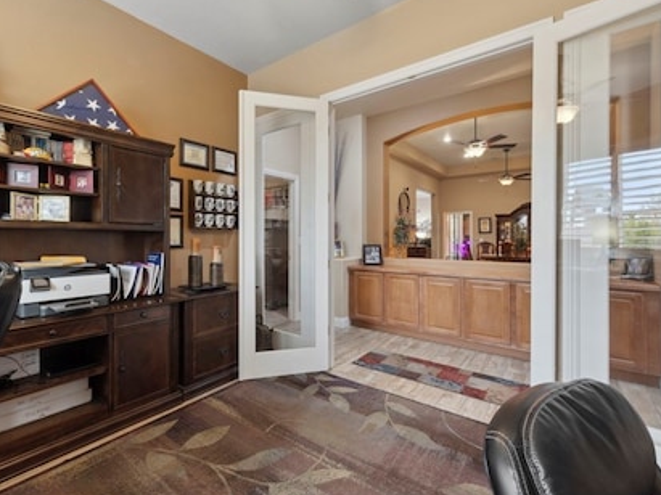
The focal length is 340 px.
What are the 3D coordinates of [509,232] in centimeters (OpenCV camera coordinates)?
(401, -36, 806)

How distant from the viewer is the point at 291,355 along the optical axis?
9.66ft

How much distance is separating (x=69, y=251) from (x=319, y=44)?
2.70 m

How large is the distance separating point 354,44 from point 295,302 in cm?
235

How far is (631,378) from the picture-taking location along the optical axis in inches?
80.4

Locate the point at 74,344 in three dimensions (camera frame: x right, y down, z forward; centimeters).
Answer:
(-168, 63, 207)

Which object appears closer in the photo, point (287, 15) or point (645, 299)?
point (645, 299)

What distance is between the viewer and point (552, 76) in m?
1.96

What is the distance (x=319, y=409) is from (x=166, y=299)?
132 centimetres

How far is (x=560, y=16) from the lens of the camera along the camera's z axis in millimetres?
2061

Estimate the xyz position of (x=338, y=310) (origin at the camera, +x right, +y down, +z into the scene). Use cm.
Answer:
(6, 86, 461)

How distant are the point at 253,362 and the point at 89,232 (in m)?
1.61

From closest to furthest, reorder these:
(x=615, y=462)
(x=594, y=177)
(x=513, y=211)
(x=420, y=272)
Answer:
(x=615, y=462) → (x=594, y=177) → (x=420, y=272) → (x=513, y=211)

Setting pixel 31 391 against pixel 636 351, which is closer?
pixel 31 391

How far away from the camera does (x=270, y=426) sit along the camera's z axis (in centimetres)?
213

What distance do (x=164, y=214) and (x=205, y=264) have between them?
0.89 metres

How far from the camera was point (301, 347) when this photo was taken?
3.01 meters

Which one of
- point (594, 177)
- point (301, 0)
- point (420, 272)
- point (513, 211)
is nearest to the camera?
point (594, 177)

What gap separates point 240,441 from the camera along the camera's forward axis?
6.45 feet

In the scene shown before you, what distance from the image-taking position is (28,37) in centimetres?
204

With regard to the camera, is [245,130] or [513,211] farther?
[513,211]

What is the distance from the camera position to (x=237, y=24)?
9.15 feet

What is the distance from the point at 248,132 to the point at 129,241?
129 centimetres
